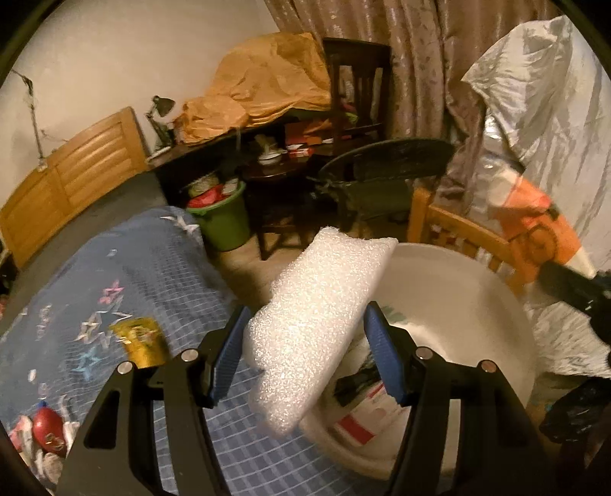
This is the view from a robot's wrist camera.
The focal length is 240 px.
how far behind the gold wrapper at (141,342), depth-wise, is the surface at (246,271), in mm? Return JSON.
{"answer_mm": 893}

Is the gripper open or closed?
Partly open, gripping something

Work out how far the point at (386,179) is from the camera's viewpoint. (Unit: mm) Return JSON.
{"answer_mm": 651}

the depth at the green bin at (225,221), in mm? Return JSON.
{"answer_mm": 1115}

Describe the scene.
A gripper holds a piece of white foam wrap in a cluttered room, near a large pale tub with a few items inside. On the left is a bed with a blue patterned cover and a wooden headboard. Behind are a dark desk and chairs, a green bin, patterned curtains and a large silvery sheet.

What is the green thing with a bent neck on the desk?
A desk lamp

